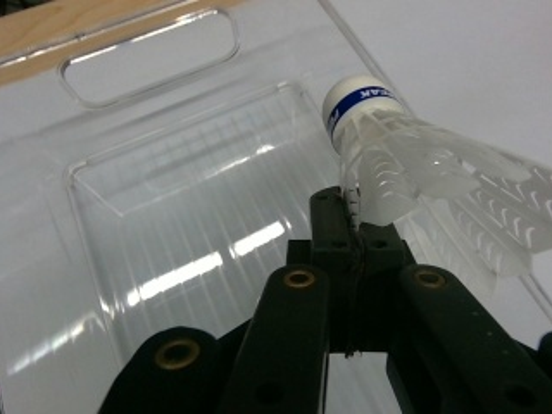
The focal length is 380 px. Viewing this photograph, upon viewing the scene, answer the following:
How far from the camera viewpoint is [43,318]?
19.7 centimetres

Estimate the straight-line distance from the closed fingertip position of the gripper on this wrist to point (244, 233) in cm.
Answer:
10.1

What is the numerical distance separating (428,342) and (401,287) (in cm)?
1.4

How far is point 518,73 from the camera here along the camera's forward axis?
0.769 ft

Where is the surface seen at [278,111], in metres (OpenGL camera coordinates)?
(0.002, 0.060, -0.236)

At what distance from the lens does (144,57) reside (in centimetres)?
26.0

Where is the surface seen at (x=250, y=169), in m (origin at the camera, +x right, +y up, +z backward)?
(-0.014, 0.022, -0.221)

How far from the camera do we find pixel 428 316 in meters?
0.062

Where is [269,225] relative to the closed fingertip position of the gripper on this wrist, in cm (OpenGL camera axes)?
(-2.2, -0.2, -9.5)

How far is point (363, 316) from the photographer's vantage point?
0.082 m

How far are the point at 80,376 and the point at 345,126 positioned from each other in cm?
17.4

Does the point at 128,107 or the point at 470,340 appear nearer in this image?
the point at 470,340

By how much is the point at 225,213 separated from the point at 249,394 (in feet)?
0.545

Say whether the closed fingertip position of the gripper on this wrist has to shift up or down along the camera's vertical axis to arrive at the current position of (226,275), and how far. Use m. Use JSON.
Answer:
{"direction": "down", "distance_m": 0.028}

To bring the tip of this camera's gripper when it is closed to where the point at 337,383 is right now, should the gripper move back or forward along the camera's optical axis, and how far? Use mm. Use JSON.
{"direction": "forward", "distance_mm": 61}

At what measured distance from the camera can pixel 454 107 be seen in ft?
0.747

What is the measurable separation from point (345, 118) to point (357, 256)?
0.129 ft

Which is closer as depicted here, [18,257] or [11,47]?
[18,257]

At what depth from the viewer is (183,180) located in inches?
8.73

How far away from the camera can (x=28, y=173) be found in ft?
0.755

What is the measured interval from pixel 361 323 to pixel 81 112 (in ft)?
0.758

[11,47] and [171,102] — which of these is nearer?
[171,102]

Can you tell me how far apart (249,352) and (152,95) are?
225mm

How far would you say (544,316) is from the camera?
6.92 inches

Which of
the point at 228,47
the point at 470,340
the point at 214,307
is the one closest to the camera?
the point at 470,340

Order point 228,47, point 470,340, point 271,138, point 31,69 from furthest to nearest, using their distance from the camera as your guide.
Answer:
point 31,69, point 228,47, point 271,138, point 470,340

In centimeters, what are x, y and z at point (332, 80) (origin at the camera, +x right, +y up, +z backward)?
(3.7, 8.3, -24.2)
